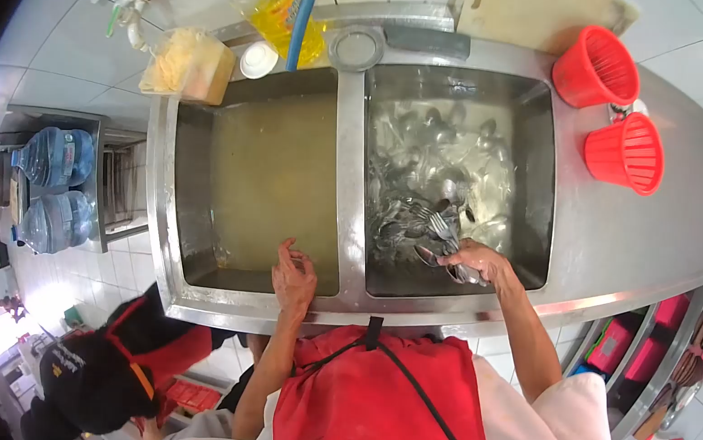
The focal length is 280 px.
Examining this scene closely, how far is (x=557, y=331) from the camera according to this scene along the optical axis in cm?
129.8

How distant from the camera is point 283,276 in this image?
0.508 metres

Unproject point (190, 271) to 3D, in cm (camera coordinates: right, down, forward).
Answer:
(-40.7, 12.2, 60.6)

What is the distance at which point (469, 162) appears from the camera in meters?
0.669

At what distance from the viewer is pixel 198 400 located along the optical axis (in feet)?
4.092

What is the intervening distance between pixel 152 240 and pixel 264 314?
0.343m

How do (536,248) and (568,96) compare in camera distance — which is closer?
(568,96)

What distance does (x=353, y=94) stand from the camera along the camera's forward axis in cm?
48.5

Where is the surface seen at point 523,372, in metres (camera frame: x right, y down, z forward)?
(0.274, 0.249, 0.339)

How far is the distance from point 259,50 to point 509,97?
0.617 meters

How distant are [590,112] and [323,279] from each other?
773 millimetres

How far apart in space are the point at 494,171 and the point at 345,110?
422 mm

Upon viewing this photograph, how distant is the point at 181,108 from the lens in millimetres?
543

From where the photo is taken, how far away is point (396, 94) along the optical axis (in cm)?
66.4

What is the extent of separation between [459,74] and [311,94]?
0.381 m

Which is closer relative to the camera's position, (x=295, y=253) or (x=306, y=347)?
(x=306, y=347)

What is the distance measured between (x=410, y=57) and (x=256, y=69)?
1.013ft

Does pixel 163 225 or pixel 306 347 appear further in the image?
pixel 163 225

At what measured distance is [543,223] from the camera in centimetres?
51.0

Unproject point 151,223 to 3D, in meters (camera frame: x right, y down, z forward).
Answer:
(-0.492, 0.005, 0.553)

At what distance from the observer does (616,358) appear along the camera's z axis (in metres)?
0.915
